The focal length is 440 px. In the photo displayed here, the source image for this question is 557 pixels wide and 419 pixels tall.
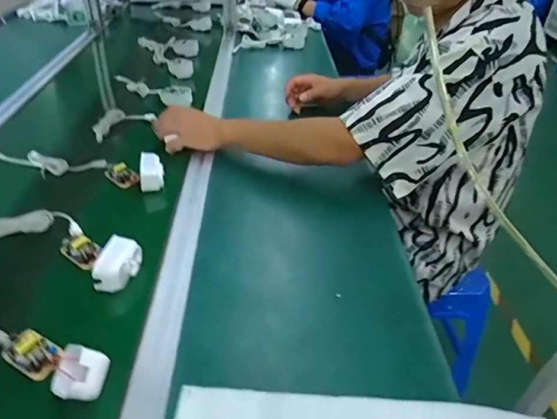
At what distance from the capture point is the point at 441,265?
2.957ft

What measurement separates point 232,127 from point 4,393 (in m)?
0.563

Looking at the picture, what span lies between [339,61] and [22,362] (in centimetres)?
170.5

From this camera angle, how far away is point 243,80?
1528 mm

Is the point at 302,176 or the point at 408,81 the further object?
the point at 302,176

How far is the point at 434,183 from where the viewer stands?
78.7 centimetres

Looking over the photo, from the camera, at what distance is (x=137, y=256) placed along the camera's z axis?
58.6cm

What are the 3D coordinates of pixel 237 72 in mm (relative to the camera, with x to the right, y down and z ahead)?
(-140, -469, 1518)

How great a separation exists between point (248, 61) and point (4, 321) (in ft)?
3.792

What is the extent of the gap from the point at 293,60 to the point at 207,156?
0.780 metres

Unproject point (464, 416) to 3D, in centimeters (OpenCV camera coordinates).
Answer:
(17.6, 19.6, 42.8)

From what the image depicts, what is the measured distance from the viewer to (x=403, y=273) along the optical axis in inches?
23.26

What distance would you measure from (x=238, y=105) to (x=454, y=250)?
95.7 cm

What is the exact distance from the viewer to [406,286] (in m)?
0.575

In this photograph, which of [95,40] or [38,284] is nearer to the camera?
[38,284]

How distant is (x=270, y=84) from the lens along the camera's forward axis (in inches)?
59.65

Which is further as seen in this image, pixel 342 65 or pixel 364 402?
pixel 342 65

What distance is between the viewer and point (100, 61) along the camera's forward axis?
1619 mm

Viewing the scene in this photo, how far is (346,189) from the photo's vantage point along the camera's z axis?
28.06 inches

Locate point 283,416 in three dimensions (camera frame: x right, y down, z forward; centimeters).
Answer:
(0.4, 19.2, 41.7)

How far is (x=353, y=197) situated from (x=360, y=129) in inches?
4.23

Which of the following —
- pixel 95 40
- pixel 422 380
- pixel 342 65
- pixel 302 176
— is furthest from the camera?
pixel 342 65

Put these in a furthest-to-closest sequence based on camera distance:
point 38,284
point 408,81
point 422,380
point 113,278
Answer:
1. point 408,81
2. point 38,284
3. point 113,278
4. point 422,380
